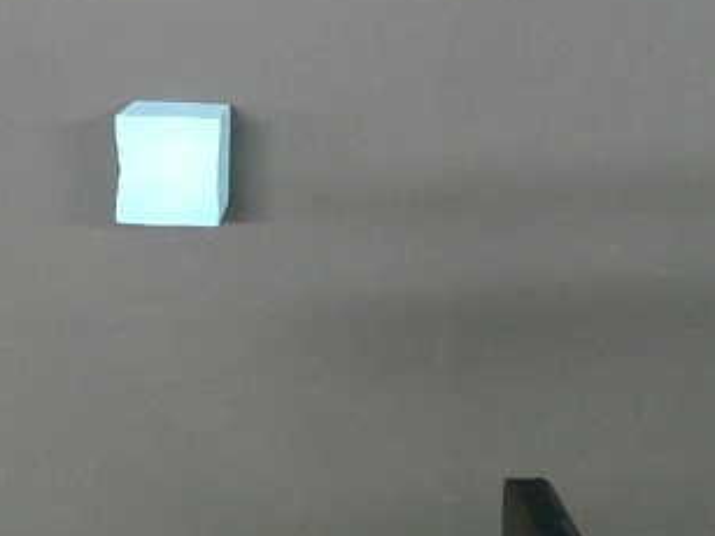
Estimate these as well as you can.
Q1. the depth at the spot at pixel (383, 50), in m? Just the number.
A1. 0.540

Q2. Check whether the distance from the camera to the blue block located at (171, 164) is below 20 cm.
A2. no

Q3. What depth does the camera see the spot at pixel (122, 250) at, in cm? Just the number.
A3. 57.2

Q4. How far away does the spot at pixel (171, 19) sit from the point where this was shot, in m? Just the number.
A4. 0.528

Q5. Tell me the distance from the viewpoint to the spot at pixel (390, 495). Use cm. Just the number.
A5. 63.6

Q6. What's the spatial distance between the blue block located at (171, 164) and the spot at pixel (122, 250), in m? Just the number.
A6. 0.106

